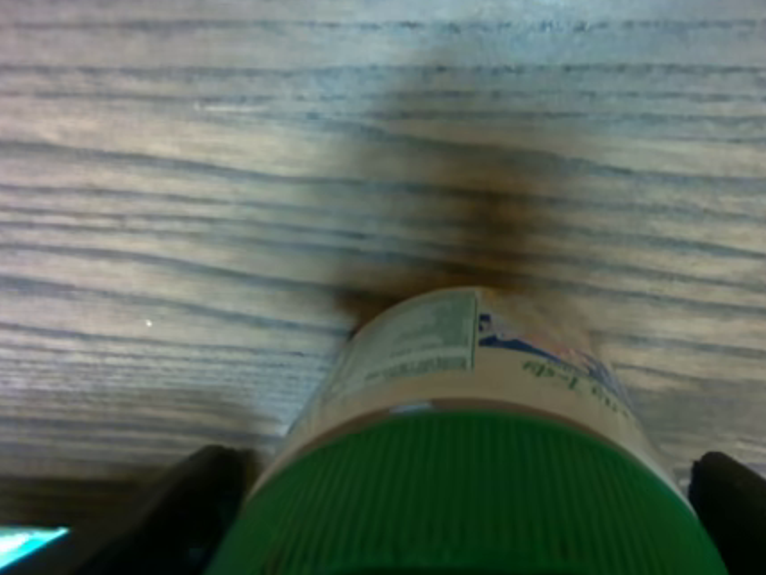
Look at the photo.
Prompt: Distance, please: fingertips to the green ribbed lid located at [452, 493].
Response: Around 3.9 cm, I'd say.

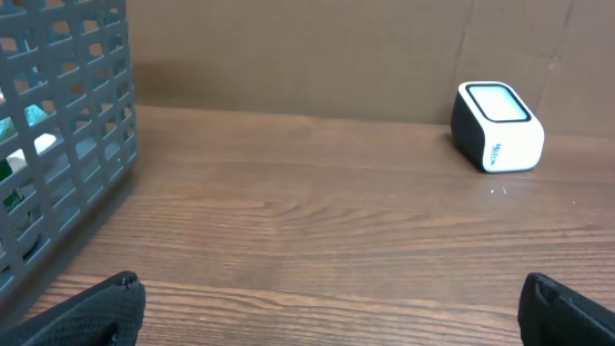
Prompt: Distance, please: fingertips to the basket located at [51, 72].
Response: Around 27.1 cm, I'd say.

